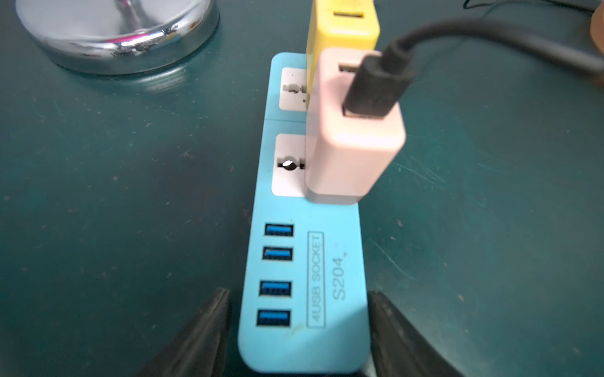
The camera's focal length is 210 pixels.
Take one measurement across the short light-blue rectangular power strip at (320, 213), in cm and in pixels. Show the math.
Physical size: about 4.6 cm
Opposite edges: (253, 213), (358, 213)
Size in pixels = 358 - 253 = 105 px
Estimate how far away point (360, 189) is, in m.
0.082
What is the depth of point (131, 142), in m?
0.137
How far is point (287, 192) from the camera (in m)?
0.095
